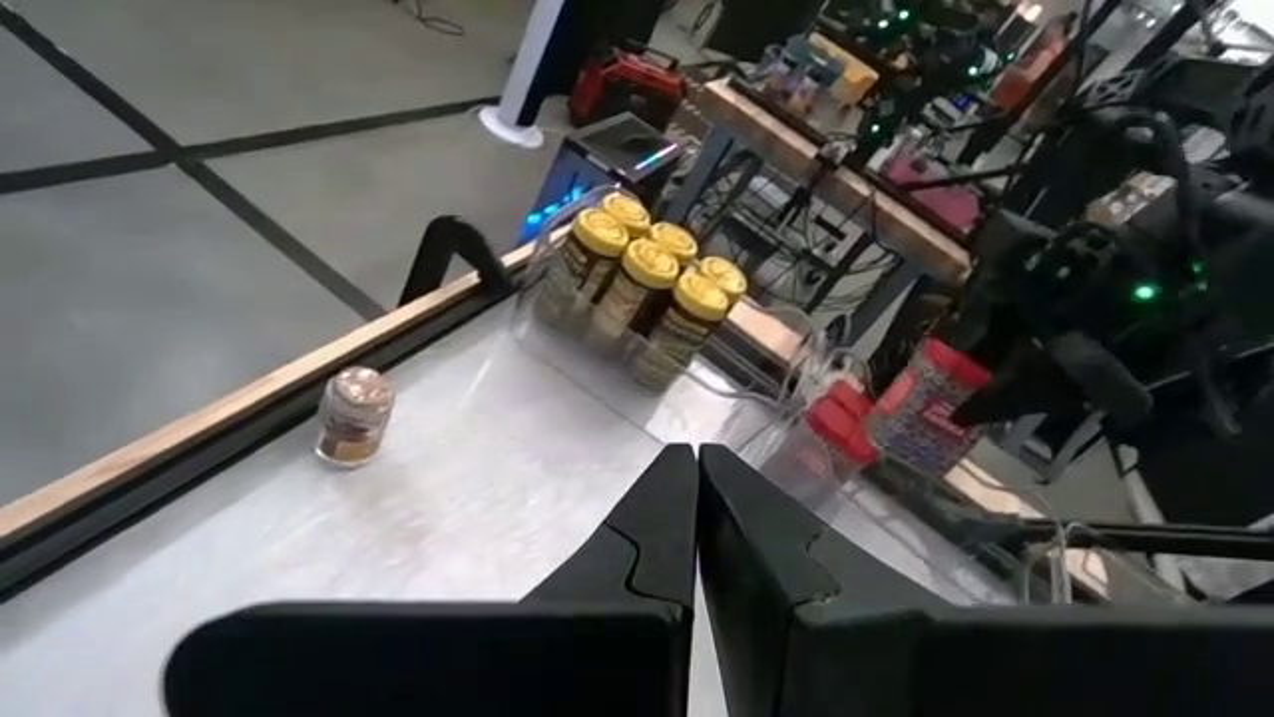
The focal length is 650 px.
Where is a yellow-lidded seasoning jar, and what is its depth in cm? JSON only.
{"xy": [647, 271], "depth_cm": 54.0}
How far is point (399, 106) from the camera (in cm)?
260.2
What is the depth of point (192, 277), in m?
1.534
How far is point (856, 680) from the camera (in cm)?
4.7
